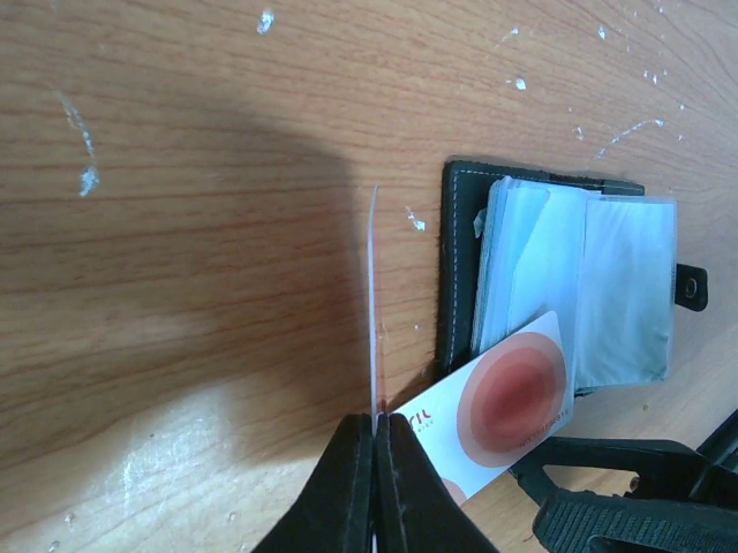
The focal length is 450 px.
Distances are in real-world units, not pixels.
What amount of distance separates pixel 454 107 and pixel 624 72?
12.8 centimetres

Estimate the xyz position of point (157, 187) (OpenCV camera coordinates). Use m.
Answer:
(-0.044, -0.019, 0.094)

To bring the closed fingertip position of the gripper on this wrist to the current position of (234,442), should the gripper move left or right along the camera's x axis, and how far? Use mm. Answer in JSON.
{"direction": "left", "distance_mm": 34}

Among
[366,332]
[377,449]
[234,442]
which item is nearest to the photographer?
[377,449]

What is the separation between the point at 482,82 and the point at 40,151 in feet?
0.429

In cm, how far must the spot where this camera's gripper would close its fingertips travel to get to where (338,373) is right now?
3.8

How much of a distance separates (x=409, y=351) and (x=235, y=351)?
61mm

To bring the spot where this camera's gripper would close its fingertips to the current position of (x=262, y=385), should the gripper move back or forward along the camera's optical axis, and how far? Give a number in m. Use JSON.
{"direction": "forward", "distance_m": 0.021}

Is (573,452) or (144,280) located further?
(573,452)

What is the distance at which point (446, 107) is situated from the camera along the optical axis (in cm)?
14.5

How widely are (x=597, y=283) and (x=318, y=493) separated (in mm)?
186

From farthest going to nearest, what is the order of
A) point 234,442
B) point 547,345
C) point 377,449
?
point 547,345, point 234,442, point 377,449

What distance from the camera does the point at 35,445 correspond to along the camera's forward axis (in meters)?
0.086

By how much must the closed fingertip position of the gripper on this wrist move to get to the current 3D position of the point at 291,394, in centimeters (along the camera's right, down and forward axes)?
(-2.1, -0.3, 2.7)

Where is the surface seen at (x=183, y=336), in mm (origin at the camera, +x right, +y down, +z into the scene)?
(-41, 13, 102)

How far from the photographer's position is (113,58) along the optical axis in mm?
86

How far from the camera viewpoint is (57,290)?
3.37 inches

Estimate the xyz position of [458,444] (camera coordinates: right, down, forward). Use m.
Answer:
(0.032, 0.058, 0.156)

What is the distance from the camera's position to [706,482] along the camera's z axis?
0.180 metres

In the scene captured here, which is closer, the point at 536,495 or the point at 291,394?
the point at 291,394

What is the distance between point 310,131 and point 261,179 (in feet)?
0.062

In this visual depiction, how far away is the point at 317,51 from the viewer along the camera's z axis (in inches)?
4.48

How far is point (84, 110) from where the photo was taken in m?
0.085

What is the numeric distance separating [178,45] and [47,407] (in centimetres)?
7.8

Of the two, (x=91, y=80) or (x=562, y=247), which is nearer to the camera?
(x=91, y=80)

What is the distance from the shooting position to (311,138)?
11.6cm

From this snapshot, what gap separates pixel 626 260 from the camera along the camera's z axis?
21.3 centimetres
